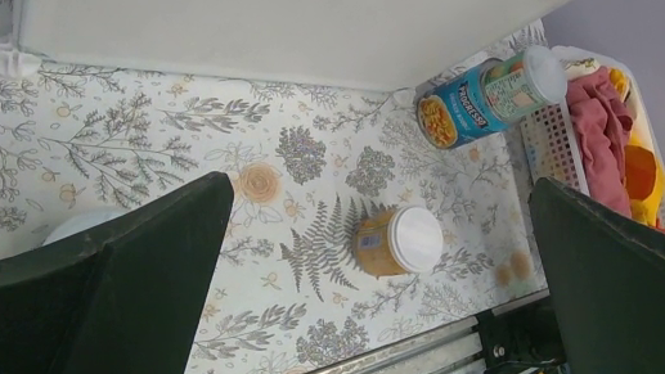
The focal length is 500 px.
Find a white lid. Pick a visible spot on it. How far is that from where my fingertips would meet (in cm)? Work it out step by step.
Where the fingertips would meet: pixel (374, 188), depth ~ 14.9 cm
White lid: pixel (414, 233), depth ~ 48.9 cm
Forward = object depth - fingertip depth = 48.9 - 14.9 = 34.0 cm
Right of the fingertips ~ 3.0 cm
Down from the fingertips ~ 8.7 cm
Total distance = sqrt(forward**2 + right**2 + down**2) = sqrt(34.0**2 + 3.0**2 + 8.7**2) = 35.2 cm
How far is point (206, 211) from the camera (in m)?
0.132
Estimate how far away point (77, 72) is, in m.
0.418
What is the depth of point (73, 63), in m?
0.413
